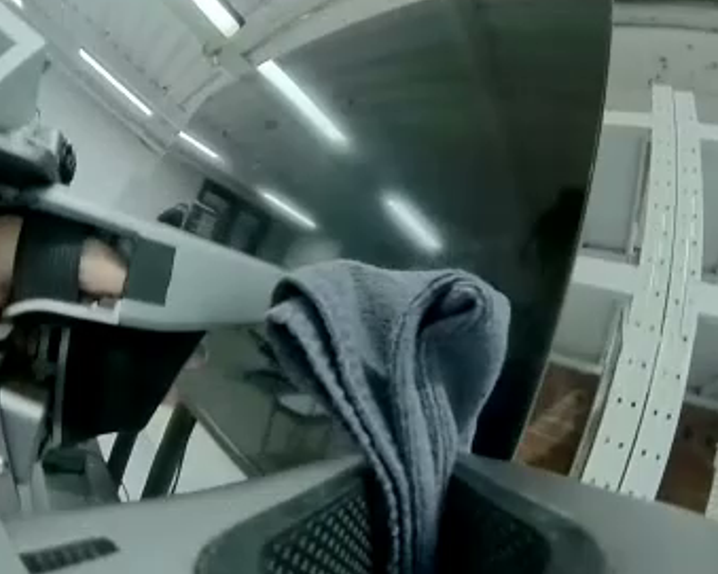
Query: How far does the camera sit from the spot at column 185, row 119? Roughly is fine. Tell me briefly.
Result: From the viewpoint of this photo, the spot at column 185, row 119 is 398 cm away.
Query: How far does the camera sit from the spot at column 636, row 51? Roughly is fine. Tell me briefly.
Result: From the viewpoint of this photo, the spot at column 636, row 51 is 78 cm away.
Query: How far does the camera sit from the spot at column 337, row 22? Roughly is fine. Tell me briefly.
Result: From the viewpoint of this photo, the spot at column 337, row 22 is 175 cm away.
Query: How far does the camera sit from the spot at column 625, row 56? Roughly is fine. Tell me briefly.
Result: From the viewpoint of this photo, the spot at column 625, row 56 is 82 cm away.
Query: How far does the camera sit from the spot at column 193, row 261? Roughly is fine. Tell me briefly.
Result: From the viewpoint of this photo, the spot at column 193, row 261 is 11 cm away.
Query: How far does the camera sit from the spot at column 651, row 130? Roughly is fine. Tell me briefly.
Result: From the viewpoint of this photo, the spot at column 651, row 130 is 49 cm away.
